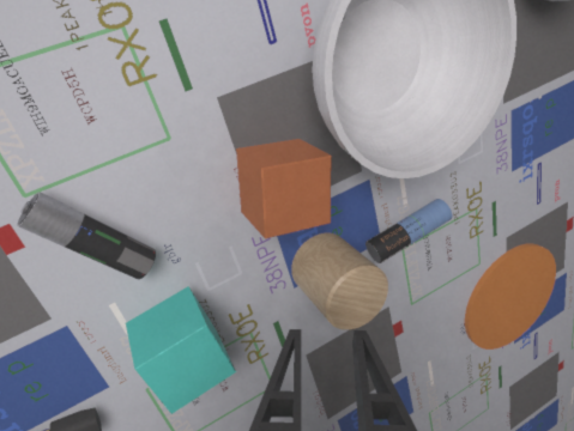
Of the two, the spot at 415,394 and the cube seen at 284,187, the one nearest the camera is the cube seen at 284,187.
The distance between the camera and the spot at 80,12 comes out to 6.0 inches.
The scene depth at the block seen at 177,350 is 7.2 inches.
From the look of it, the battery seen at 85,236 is 6.6 inches from the camera.
